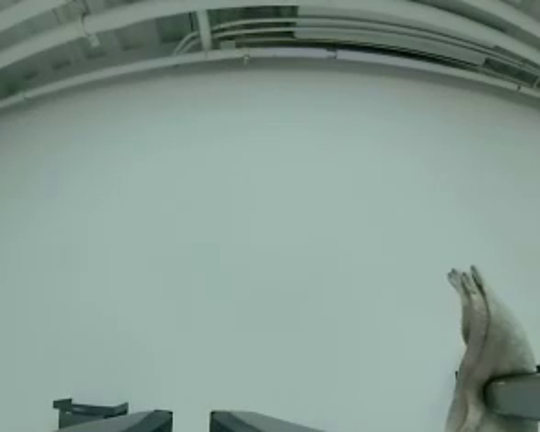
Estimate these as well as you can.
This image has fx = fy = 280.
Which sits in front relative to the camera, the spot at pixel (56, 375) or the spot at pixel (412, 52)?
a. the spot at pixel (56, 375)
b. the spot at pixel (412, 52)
a.
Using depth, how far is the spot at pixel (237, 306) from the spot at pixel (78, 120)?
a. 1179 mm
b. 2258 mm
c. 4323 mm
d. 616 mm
a.
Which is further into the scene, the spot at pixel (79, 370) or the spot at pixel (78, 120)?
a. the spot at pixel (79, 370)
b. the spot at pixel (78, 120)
b.
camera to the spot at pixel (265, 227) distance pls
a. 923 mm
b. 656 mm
a.
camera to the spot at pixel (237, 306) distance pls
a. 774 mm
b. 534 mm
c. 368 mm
a.
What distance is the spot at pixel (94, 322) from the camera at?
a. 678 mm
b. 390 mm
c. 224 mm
a.
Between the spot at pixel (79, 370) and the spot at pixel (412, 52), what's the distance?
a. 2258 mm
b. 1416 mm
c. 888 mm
a.
